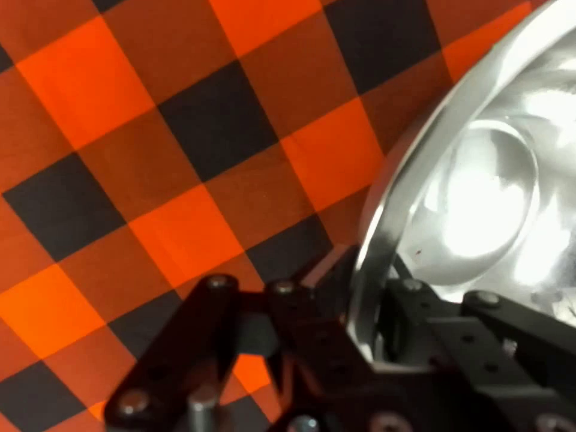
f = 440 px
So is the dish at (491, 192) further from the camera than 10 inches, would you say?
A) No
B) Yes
A
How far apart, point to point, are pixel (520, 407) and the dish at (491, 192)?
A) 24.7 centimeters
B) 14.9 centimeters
B
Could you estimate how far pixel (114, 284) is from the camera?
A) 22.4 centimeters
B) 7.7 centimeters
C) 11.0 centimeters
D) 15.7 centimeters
A
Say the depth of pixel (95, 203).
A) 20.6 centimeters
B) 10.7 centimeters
A
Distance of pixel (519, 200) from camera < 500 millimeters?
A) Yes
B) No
A
